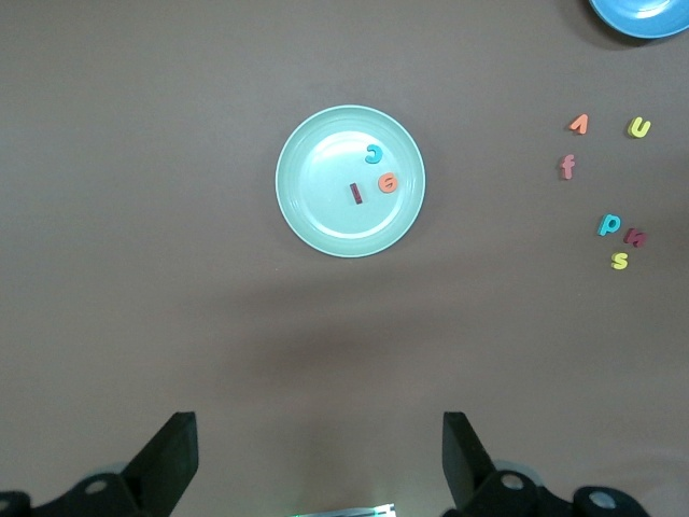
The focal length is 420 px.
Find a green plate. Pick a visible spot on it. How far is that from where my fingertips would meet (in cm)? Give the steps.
Where the fingertips would meet: at (321, 421), depth ≈ 16.4 cm
Green plate: at (346, 145), depth ≈ 56.0 cm
Ahead = object depth - fingertip depth = 56.0 - 16.4 = 39.6 cm
Right of the fingertips ≈ 0.8 cm
Down from the fingertips ≈ -22.0 cm
Total distance = √(ahead² + right² + down²) = √(39.6² + 0.8² + (-22.0)²) = 45.3 cm
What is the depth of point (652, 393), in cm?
65.8
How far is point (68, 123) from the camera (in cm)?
54.7
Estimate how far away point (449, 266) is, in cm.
60.5
